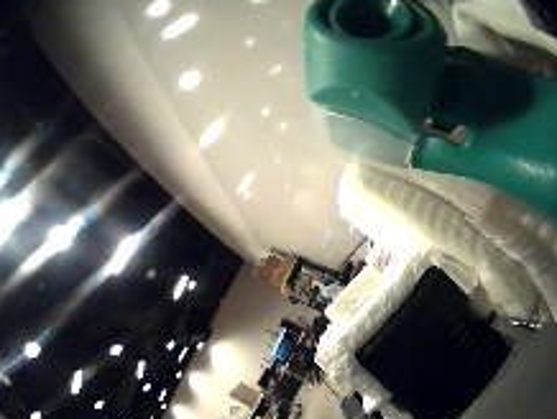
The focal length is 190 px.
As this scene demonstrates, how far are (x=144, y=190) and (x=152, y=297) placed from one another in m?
2.32

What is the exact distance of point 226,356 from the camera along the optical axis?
468.4 centimetres

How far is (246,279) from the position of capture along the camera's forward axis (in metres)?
6.01

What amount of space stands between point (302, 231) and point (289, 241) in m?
0.43

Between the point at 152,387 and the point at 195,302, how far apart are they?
3.02 m

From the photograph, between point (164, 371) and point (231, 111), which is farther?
point (164, 371)

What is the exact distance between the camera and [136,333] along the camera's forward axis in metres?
3.15

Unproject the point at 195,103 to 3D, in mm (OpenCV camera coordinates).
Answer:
(-461, -614, 1002)

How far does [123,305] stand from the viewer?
2.89m

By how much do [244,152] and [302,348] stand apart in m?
4.41

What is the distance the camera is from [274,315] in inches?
202.01

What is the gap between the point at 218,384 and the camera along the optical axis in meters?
4.17

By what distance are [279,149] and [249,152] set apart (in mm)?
231

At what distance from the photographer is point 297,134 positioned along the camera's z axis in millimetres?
917

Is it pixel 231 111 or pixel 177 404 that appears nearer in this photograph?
pixel 231 111

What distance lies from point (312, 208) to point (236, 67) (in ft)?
3.21

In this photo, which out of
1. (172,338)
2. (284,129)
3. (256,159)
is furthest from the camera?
(172,338)

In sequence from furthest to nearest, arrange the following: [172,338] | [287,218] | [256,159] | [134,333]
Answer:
[172,338]
[134,333]
[287,218]
[256,159]

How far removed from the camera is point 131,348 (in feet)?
9.83

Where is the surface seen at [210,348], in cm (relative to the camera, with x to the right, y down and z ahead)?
(-213.2, 423.2, 489.3)

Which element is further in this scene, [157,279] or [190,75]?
[157,279]

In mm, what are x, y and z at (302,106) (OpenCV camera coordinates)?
(99, -433, 775)

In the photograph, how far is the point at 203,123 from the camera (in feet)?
3.72
